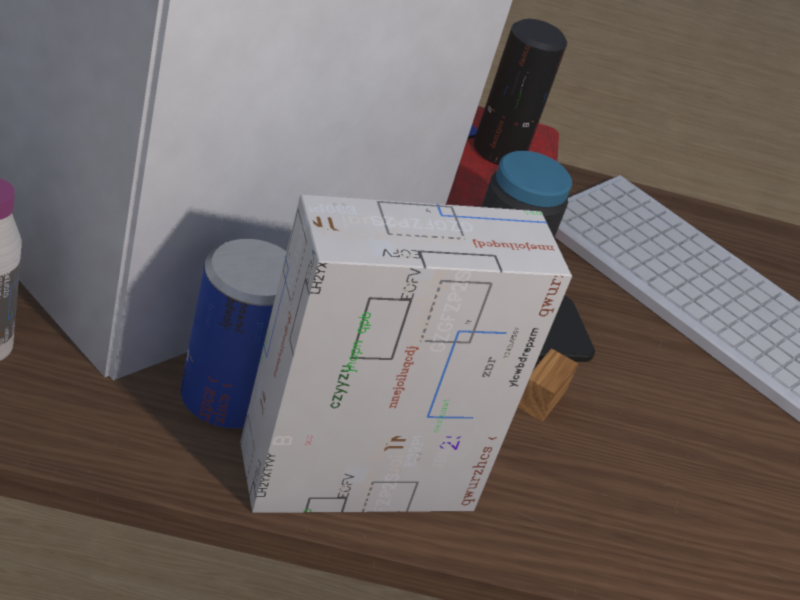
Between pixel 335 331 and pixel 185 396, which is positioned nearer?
pixel 335 331

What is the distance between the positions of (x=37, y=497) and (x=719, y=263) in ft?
2.128

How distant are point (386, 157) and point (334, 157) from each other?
0.058 m

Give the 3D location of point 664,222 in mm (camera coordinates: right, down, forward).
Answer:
(245, -72, 1229)

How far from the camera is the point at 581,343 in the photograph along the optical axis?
107.3 centimetres

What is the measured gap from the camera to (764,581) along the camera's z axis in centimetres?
93.0

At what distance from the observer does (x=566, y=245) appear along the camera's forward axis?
3.893 ft

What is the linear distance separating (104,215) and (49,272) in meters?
0.105

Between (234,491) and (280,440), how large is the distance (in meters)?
0.073

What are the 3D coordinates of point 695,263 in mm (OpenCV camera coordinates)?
(265, -33, 1188)

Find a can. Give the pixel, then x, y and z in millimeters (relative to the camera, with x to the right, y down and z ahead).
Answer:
(520, 89), at (110, -192, 1212)

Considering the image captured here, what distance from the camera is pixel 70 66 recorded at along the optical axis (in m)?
0.836

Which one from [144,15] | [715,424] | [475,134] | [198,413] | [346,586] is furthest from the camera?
[346,586]

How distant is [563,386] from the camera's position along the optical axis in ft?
3.303

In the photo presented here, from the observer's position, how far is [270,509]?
2.839 feet

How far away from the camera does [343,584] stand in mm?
1939

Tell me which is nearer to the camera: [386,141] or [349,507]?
[349,507]

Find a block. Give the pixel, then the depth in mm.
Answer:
(547, 384), 989 mm

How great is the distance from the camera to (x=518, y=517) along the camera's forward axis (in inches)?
36.20
